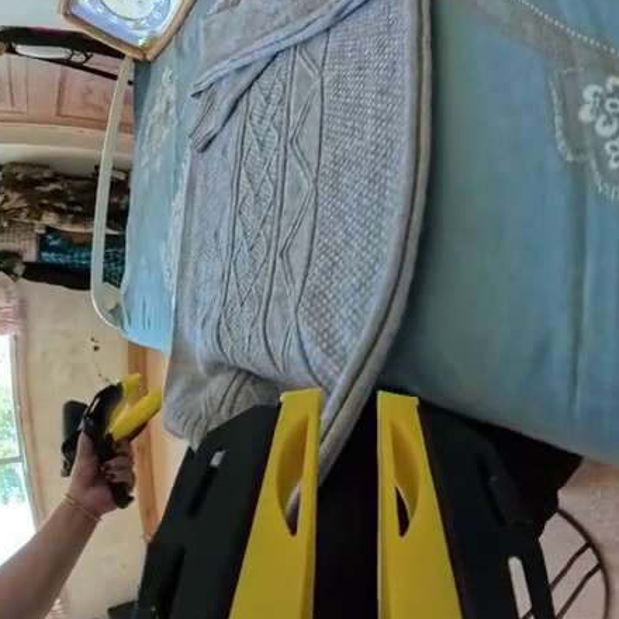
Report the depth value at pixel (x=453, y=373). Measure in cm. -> 22.5
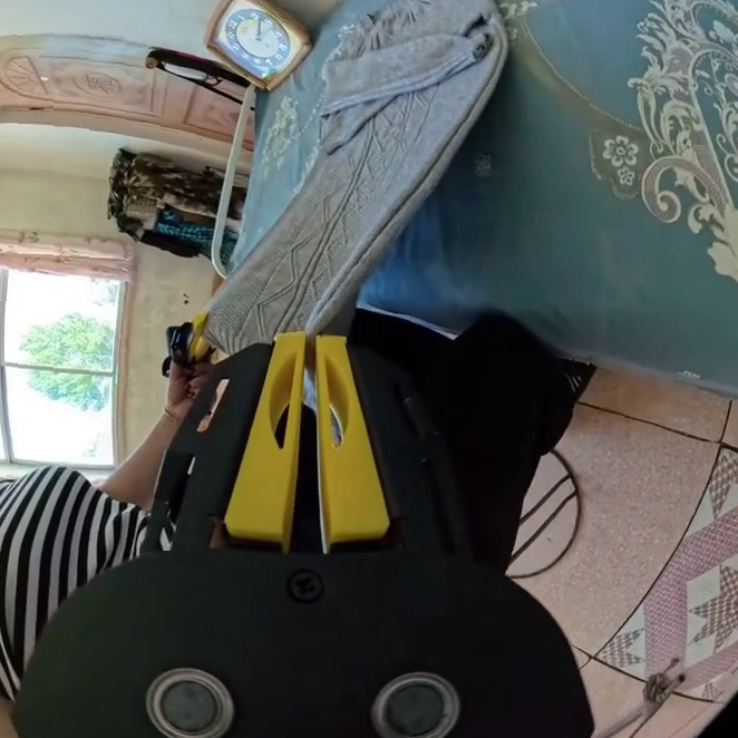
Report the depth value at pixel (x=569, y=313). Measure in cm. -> 28.6
